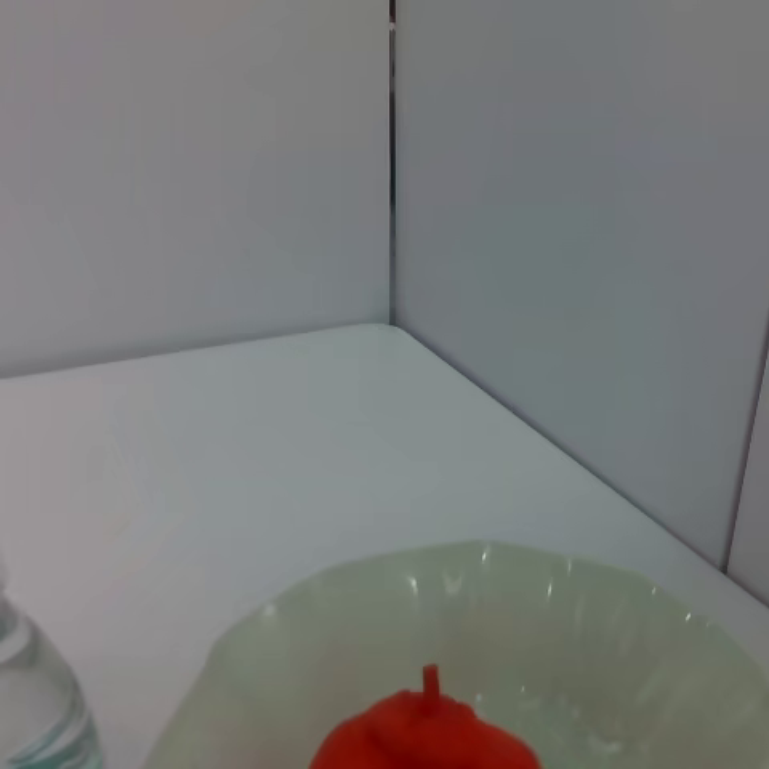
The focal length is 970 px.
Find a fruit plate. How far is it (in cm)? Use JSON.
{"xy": [571, 652], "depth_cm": 41.0}
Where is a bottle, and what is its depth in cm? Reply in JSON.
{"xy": [48, 732], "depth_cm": 23.0}
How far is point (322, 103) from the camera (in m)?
0.72
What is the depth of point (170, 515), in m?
0.53
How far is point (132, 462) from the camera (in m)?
0.58
